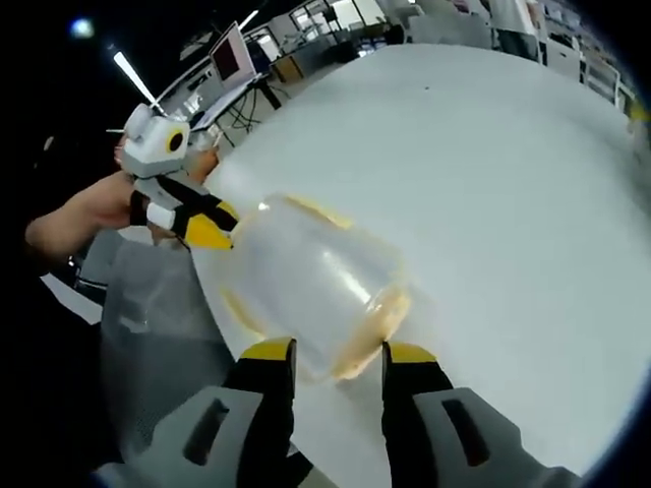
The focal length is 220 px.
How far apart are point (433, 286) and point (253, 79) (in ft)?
2.48

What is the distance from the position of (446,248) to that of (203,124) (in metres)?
0.73

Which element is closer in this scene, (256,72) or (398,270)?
(398,270)

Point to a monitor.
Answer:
(232, 53)

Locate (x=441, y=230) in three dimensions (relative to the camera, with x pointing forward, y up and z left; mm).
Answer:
(199, 17, -110)

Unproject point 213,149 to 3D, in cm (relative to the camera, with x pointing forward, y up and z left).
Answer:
(60.5, 33.7, 41.6)

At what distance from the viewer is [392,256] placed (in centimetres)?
21.0

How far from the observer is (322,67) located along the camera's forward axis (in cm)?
360.4

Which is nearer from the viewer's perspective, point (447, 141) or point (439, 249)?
point (439, 249)

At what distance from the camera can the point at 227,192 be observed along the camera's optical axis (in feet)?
1.46

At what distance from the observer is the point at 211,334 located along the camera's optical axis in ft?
0.93

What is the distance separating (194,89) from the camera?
10.558 feet

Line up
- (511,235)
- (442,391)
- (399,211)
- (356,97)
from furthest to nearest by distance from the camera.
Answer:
1. (356,97)
2. (399,211)
3. (511,235)
4. (442,391)

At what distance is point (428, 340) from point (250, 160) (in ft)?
1.72

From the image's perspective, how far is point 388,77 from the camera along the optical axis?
1.450ft

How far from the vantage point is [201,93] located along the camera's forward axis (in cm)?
334.2

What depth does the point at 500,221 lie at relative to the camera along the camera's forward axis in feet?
0.56

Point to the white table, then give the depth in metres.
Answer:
(509, 183), 0.183 metres

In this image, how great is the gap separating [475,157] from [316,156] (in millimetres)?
257
